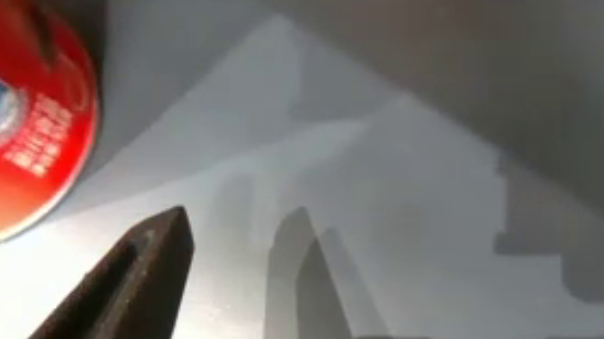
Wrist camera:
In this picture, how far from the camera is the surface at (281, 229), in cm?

roughly 17.5 cm

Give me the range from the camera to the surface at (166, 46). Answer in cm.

roughly 19.7 cm

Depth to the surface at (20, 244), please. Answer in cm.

roughly 18.7 cm

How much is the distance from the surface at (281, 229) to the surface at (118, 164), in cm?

roughly 4.5 cm

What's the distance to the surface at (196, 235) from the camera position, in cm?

roughly 17.9 cm

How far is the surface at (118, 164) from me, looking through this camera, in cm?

roughly 18.8 cm

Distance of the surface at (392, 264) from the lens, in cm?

roughly 16.6 cm

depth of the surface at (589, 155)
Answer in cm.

roughly 16.5 cm

